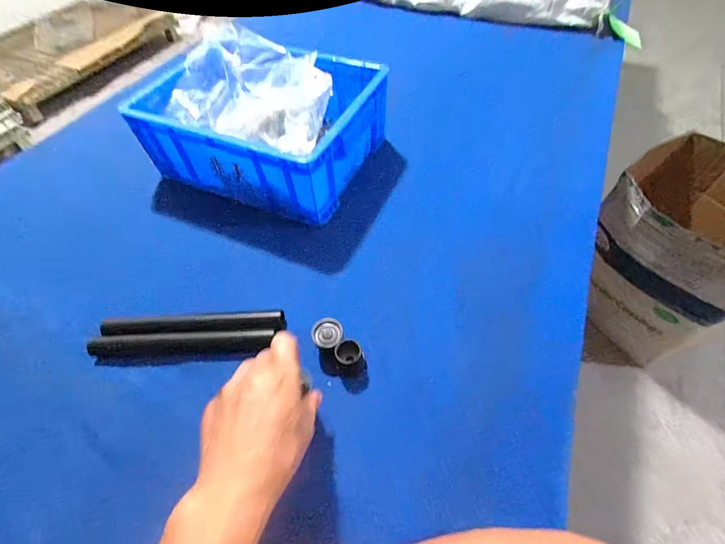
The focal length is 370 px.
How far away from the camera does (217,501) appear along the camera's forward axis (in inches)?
9.32

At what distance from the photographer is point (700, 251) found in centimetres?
76.2

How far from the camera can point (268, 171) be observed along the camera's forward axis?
19.86 inches

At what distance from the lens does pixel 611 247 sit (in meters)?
0.963

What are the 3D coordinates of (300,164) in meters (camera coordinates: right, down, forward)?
(-0.079, -0.136, 0.464)

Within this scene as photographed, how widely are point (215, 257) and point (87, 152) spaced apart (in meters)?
0.374

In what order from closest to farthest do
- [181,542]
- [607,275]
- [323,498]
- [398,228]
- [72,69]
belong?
[181,542]
[323,498]
[398,228]
[607,275]
[72,69]

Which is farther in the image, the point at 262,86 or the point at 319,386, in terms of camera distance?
the point at 262,86

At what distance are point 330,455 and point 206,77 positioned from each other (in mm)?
586

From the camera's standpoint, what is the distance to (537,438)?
15.33 inches

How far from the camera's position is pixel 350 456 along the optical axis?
37.8cm

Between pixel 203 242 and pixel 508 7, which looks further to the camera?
pixel 508 7

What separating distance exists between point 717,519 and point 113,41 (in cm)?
325.8

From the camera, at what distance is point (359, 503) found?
35.0cm

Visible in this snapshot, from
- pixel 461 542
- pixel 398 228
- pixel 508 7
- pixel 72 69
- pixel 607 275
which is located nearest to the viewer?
pixel 461 542

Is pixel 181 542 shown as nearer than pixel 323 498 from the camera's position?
Yes

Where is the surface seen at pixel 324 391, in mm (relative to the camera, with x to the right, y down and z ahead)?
(-43, 134, 412)

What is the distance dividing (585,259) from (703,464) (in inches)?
35.25

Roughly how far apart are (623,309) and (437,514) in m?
0.953

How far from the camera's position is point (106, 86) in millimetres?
2003

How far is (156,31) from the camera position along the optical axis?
2254mm

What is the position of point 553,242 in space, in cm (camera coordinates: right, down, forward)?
(24.1, -3.7, 46.4)

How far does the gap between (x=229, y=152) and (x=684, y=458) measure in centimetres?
125.0
